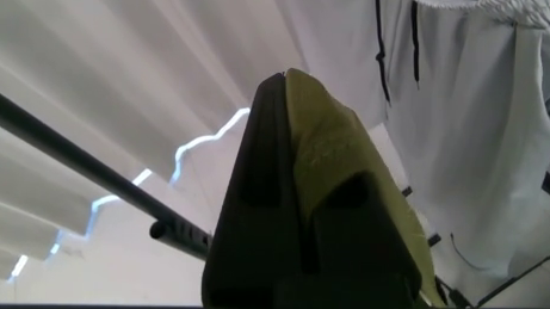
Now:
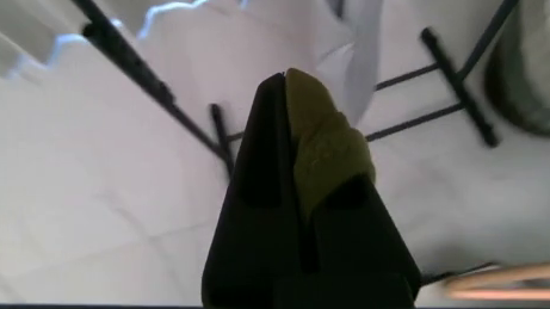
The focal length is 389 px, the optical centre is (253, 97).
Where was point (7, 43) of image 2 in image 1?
[44, 223]
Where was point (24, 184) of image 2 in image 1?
out of view
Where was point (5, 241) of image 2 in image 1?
out of view
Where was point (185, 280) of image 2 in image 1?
out of view
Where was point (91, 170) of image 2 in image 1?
out of view
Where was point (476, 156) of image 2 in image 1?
out of view
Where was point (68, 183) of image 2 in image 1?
out of view
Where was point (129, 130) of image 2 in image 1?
[185, 286]
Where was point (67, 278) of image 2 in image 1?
out of view
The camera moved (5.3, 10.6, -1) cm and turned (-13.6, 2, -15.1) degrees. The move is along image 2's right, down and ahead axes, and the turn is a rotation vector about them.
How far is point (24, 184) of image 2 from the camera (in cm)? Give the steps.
Same point in image 1: out of view, so can't triangulate
Depth ≈ 134.4 cm
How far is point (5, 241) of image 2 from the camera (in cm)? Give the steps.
Same point in image 1: out of view, so can't triangulate
Depth ≈ 126.7 cm
